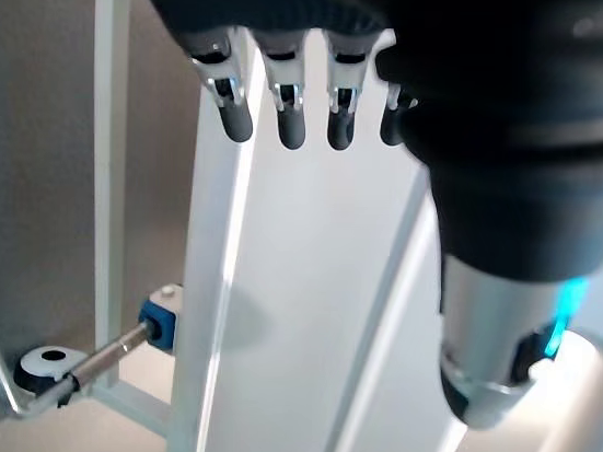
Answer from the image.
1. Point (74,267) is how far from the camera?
The camera is 61.7 cm from point (74,267).
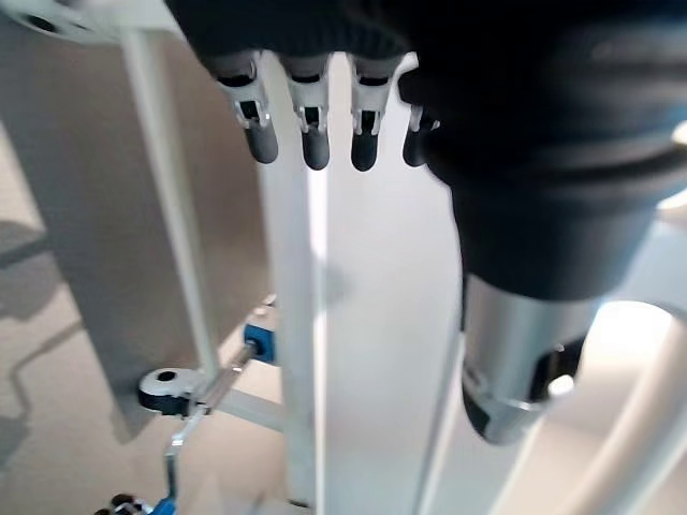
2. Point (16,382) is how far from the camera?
The camera is 48.0 cm from point (16,382).
